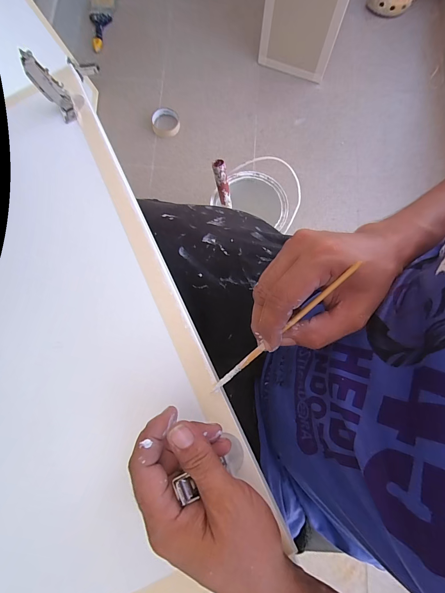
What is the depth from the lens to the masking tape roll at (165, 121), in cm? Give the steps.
Opposite edges: (165, 108), (165, 137)
Actual span parallel to the image plane ≈ 8.9 cm
Apparent span = 137 − 108 = 29 px
Focal length ≈ 290 px
Distance = focal length × actual span ÷ apparent span = 290 × 8.9 ÷ 29 = 89.0 cm
